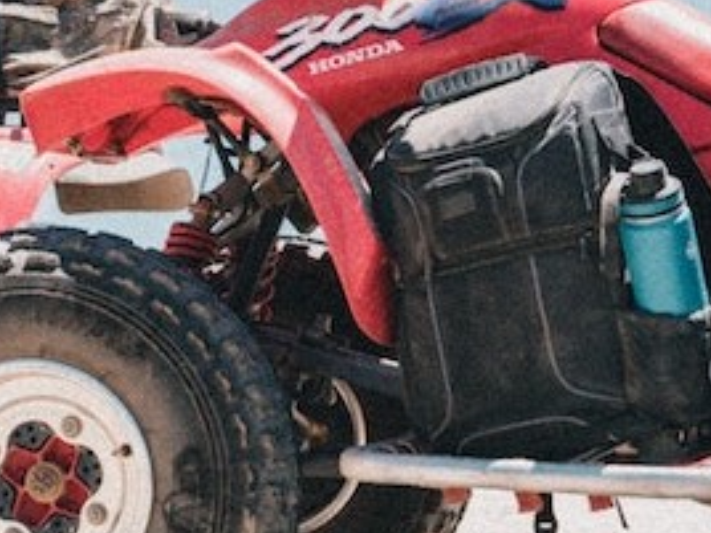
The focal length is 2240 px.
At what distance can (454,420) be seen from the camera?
3759 mm

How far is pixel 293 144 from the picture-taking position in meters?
3.83

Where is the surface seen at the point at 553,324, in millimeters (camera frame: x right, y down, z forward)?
(318, 95, 3677)

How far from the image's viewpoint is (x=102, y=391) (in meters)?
3.74

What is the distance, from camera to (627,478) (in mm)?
3547

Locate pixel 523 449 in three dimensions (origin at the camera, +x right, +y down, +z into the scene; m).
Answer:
(0.28, 0.30, 3.75)

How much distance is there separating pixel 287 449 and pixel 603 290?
0.57m

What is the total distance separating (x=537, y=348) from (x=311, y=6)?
84cm

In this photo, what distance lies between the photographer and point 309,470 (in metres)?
3.84

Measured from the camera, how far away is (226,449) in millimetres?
3652

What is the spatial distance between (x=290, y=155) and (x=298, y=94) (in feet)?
0.47

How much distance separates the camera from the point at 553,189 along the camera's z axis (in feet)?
12.0

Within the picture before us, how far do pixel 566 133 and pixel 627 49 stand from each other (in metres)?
0.35

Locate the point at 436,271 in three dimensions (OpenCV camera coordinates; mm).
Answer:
(132, 9, 3741)

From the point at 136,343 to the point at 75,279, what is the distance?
0.50ft

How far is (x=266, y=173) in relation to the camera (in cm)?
402

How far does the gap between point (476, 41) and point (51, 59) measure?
12.8 feet

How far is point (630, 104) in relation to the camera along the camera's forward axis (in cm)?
395
